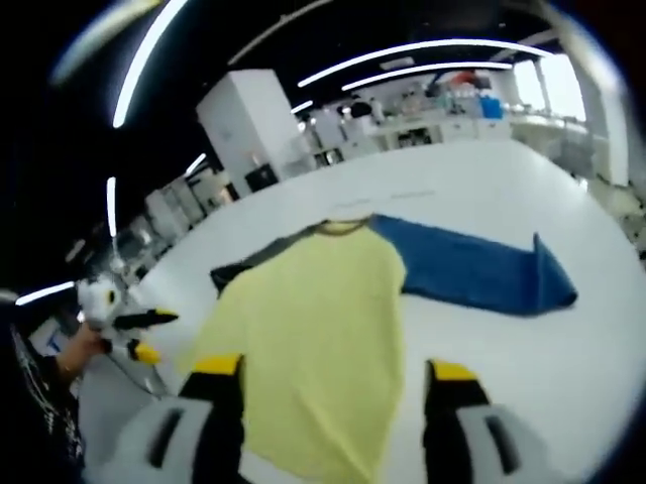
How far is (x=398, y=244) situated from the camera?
322 millimetres

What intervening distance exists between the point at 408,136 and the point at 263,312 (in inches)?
186.54

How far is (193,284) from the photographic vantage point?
21.92 inches

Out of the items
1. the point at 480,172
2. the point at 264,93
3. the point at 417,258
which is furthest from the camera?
the point at 264,93

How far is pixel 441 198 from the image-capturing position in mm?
386

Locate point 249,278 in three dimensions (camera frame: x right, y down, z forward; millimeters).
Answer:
(-164, 36, 413)

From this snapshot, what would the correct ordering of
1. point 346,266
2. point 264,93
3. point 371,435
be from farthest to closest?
point 264,93, point 346,266, point 371,435

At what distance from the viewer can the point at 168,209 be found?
4.330m

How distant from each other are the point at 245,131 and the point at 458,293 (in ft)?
10.603

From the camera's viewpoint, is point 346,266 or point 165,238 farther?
point 165,238

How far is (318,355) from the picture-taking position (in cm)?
22.2

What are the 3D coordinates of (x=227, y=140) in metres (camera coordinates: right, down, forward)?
(-1.582, -1.867, 2.632)

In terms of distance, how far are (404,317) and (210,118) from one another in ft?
12.474

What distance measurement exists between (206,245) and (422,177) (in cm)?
89.4

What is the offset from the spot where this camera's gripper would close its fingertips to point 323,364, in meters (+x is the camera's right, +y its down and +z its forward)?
(-0.018, 0.055, 0.082)

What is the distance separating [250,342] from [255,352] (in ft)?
0.077

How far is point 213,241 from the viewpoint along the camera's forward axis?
2.778 ft

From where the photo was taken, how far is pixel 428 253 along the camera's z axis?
0.280m

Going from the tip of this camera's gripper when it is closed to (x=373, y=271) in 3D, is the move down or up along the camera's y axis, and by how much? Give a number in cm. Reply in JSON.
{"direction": "up", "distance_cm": 4.1}

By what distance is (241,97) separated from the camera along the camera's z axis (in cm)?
213.0

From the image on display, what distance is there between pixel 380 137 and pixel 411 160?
6.901 ft

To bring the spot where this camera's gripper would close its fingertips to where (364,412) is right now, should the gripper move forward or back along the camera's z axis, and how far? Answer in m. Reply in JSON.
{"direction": "forward", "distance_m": 0.023}

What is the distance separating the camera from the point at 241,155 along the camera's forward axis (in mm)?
2728

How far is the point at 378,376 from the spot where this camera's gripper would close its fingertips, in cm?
7.9

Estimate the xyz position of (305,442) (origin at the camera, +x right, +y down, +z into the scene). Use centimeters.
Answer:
(-2.3, 16.7, 14.2)

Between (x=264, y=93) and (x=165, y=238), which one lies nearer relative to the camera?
(x=264, y=93)

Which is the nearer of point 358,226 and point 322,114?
point 358,226
